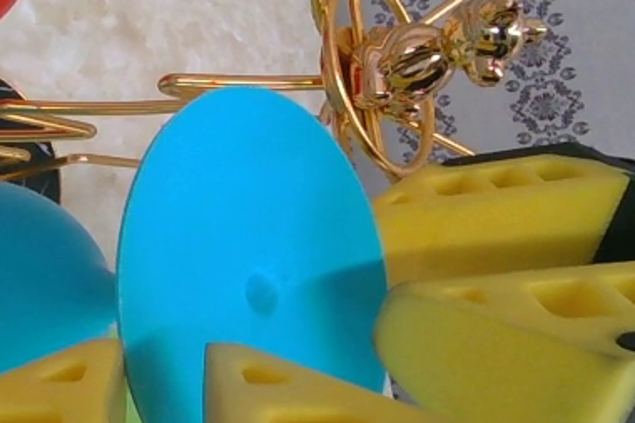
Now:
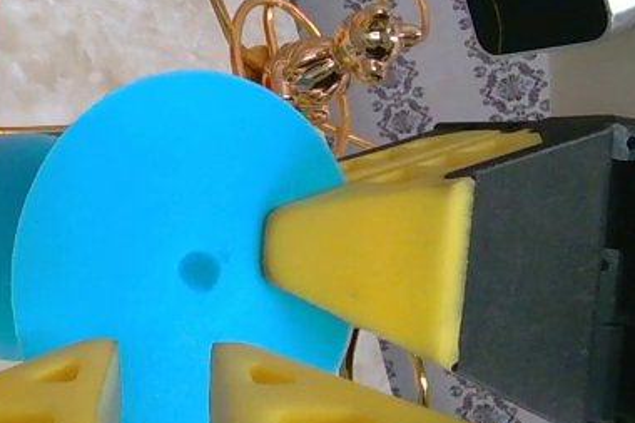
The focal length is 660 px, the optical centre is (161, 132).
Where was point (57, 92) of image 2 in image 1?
[69, 36]
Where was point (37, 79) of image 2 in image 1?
[49, 20]
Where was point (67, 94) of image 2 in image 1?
[79, 38]
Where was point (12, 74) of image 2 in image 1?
[23, 14]
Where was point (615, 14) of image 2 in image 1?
out of view
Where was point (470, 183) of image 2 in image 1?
moved
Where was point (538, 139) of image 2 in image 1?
moved
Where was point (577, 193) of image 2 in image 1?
out of view
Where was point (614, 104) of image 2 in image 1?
out of view
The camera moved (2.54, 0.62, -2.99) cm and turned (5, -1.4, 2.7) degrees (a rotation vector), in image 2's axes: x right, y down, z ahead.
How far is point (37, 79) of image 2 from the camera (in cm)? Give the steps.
In image 1: (49, 20)
Lens distortion: small
With the camera's turn undone = (49, 20) rotated by (-5, 1.4, -2.7) degrees = (63, 84)
Disparity in x = 63 − 37 = 26 px
Pixels from centre = 63 − 161 = -98 px
Depth = (focal length × move right − pixels from centre × move ahead) / disparity = (660 × 2.54 − (-98) × (-2.99)) / 26 = (1676.4 − 293.02) / 26 = 1383.38 / 26 = 53.2 cm
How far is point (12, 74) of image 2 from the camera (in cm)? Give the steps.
In image 1: (23, 14)
Lens distortion: small
With the camera's turn undone = (23, 14) rotated by (-5, 1.4, -2.7) degrees = (37, 79)
Disparity in x = 37 − 12 = 25 px
Pixels from centre = 37 − 161 = -124 px
Depth = (focal length × move right − pixels from centre × move ahead) / disparity = (660 × 2.54 − (-124) × (-2.99)) / 25 = (1676.4 − 370.76) / 25 = 1305.64 / 25 = 52.2 cm
